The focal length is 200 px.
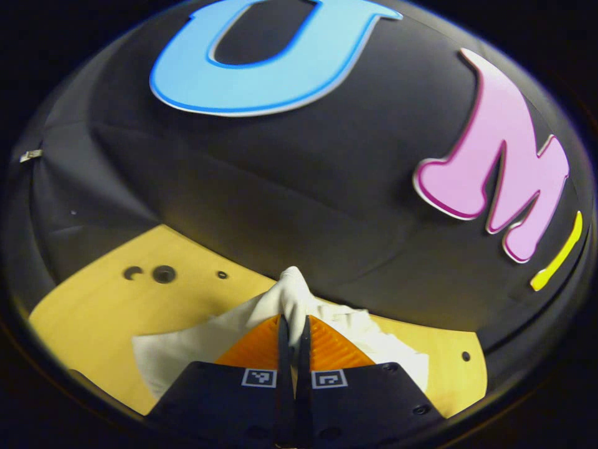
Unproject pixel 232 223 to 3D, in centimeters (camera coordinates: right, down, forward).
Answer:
(-10.7, -0.2, 30.7)

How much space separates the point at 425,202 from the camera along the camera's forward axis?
202mm

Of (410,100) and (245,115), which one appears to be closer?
(410,100)

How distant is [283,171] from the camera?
22.5 centimetres

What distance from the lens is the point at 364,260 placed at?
0.285 m

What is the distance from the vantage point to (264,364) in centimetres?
6.7

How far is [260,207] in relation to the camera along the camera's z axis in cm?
26.8

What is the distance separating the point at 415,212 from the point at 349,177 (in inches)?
3.75

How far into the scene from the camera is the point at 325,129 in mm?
185

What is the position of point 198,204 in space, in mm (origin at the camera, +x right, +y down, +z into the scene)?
(-164, -39, 294)

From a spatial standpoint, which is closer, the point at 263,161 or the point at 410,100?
the point at 410,100

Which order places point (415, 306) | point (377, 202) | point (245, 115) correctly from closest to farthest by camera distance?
point (245, 115), point (377, 202), point (415, 306)

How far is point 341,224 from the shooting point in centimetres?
25.4

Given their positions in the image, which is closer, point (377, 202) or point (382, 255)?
point (377, 202)

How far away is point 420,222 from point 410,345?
368 millimetres

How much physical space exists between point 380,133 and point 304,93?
90mm

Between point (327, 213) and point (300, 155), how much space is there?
0.088 m

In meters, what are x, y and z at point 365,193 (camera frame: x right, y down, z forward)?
(0.076, -0.041, 0.218)

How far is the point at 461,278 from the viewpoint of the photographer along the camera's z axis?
25.1 cm

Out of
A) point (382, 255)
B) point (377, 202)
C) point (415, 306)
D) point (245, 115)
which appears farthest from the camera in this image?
point (415, 306)

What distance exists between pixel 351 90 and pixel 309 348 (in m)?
0.240

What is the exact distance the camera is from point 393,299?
32.9cm

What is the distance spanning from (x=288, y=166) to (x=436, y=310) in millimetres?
452
